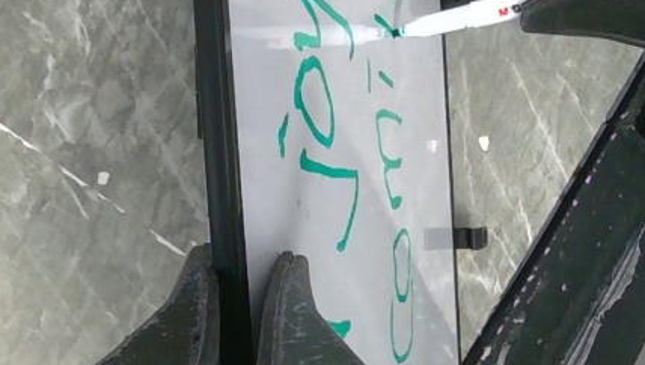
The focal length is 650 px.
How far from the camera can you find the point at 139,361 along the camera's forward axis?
83 millimetres

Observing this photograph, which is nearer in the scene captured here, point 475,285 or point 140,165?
point 140,165

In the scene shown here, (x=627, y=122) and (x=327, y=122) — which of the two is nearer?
(x=327, y=122)

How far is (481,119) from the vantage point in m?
0.44

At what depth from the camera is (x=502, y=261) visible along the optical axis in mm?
444

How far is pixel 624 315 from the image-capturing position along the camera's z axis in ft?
1.58

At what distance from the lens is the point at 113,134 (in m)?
0.34

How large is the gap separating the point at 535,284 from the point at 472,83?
14.4cm

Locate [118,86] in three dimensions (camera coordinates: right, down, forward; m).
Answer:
(-0.110, -0.051, 0.344)

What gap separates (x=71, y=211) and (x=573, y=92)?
1.130ft

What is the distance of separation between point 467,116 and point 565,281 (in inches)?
5.42

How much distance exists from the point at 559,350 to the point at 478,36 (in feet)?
0.73

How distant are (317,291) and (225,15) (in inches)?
3.01

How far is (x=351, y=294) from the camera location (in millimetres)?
199

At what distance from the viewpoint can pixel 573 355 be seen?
0.47m

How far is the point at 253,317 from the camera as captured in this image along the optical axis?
0.337 feet

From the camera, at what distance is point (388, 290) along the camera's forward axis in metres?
0.24

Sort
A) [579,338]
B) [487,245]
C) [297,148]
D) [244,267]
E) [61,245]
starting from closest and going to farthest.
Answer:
[244,267]
[297,148]
[61,245]
[487,245]
[579,338]

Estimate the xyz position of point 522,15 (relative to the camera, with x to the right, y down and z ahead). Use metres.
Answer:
(0.071, -0.060, 0.238)

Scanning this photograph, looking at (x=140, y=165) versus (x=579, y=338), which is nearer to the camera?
(x=140, y=165)

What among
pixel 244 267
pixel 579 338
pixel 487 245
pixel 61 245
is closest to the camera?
pixel 244 267

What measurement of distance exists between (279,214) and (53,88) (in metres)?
0.23

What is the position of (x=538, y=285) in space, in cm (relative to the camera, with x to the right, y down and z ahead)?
(14.8, 7.1, 45.4)
